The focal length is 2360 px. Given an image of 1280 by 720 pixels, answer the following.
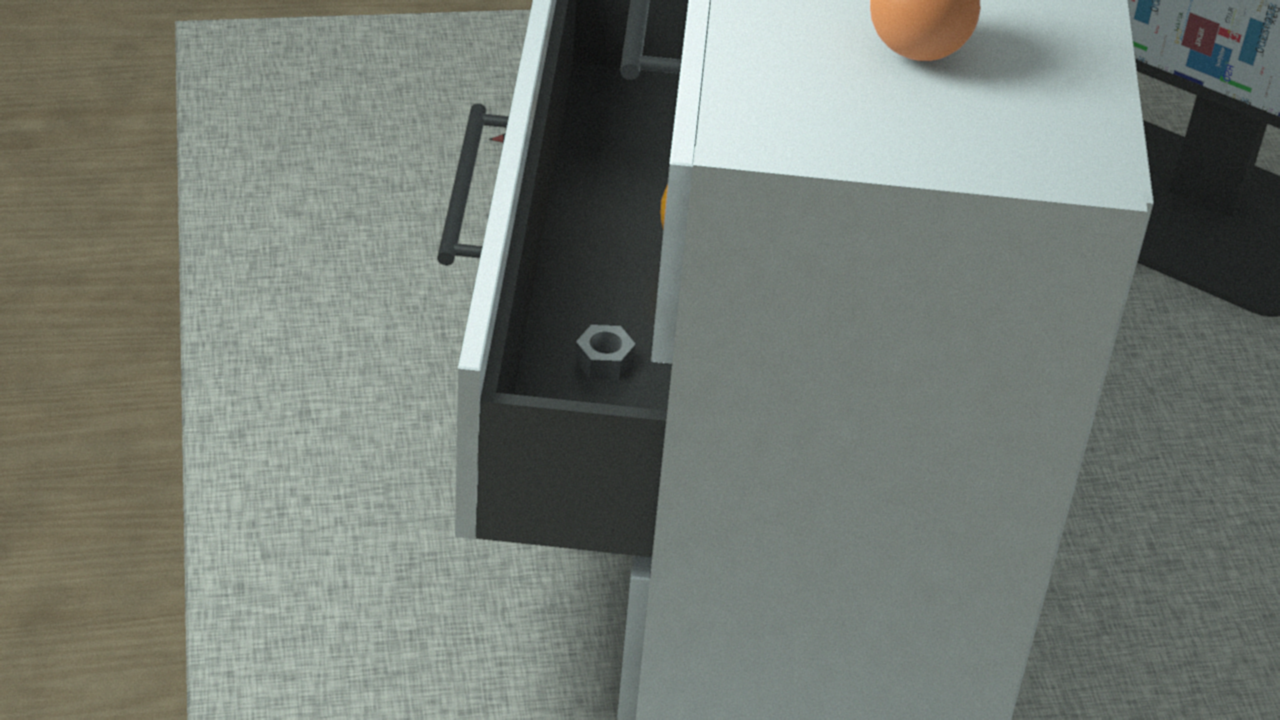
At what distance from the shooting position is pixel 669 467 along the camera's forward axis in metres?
1.290

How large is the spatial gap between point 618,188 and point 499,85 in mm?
399

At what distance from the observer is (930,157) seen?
116.6 centimetres

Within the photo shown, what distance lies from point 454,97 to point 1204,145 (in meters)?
0.615

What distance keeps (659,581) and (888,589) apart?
131 millimetres

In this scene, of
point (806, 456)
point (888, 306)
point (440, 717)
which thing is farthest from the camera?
point (440, 717)

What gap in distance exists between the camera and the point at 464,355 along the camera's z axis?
1290mm

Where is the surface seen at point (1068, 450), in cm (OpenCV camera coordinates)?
(22.8, 4.8, 125.7)

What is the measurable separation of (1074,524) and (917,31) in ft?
1.860

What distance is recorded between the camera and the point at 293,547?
1.590 metres

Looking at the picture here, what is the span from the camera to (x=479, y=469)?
1.338 metres

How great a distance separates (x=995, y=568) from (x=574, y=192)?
1.463ft

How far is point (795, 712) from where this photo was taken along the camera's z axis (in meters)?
1.422

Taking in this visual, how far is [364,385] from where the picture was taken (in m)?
1.710

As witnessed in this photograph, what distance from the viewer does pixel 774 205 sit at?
1161 millimetres

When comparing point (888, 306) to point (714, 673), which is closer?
point (888, 306)

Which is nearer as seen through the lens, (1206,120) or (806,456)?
(806,456)

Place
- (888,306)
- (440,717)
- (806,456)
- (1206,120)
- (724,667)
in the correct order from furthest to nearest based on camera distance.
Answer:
(1206,120), (440,717), (724,667), (806,456), (888,306)

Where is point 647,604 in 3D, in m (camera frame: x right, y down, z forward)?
(0.004, 0.145, 1.400)

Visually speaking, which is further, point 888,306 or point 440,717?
point 440,717

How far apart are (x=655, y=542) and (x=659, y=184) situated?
372 mm

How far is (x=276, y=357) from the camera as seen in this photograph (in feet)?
5.662

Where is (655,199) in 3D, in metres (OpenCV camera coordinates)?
(0.011, -0.110, 1.615)
